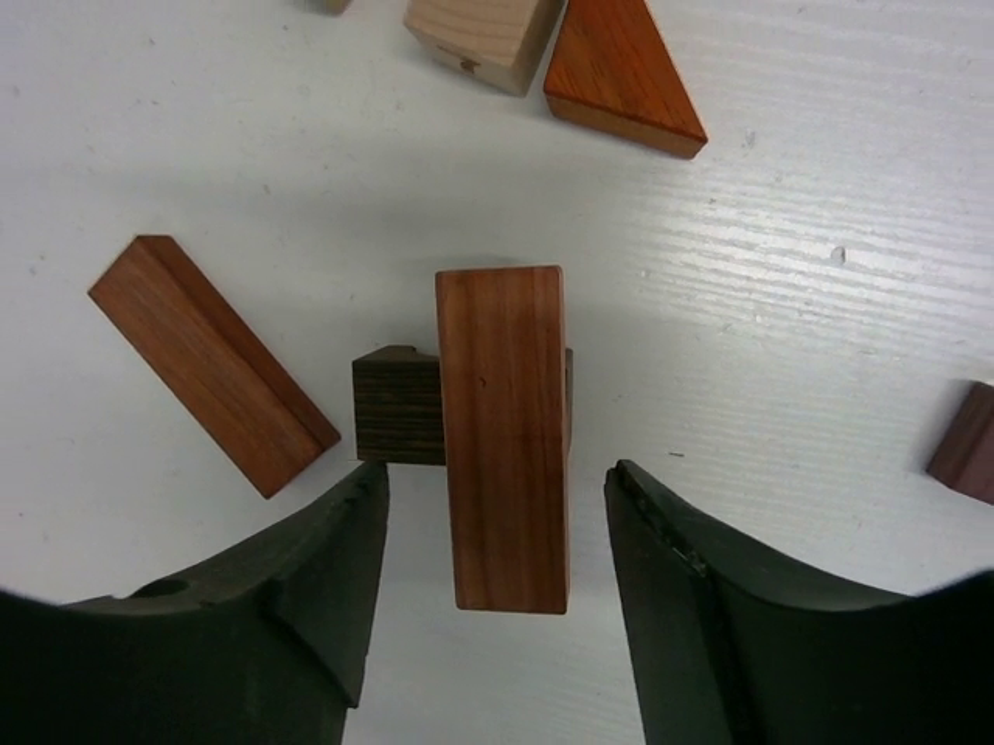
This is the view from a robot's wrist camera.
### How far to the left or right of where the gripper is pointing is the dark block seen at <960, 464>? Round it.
Right: 13 centimeters.

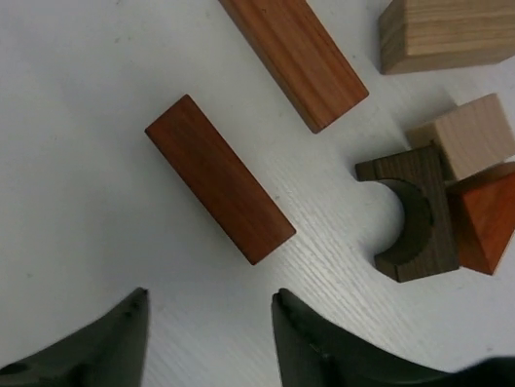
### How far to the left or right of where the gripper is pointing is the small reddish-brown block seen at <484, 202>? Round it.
Right: 12 centimeters.

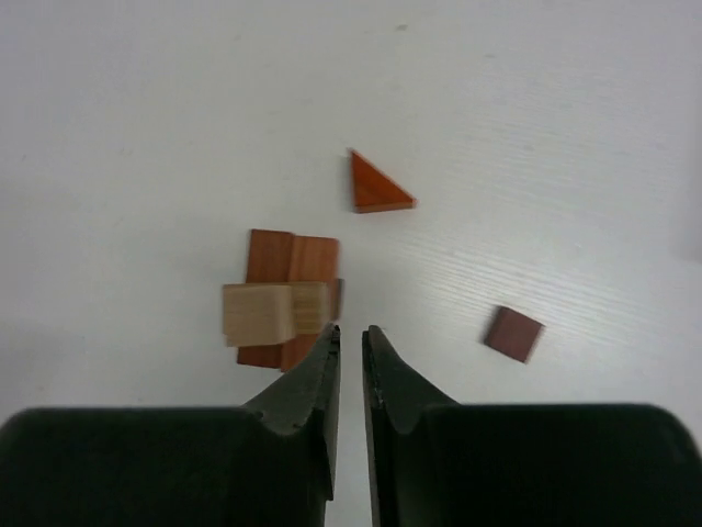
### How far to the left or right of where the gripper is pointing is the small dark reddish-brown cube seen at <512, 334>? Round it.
Right: 11 centimeters.

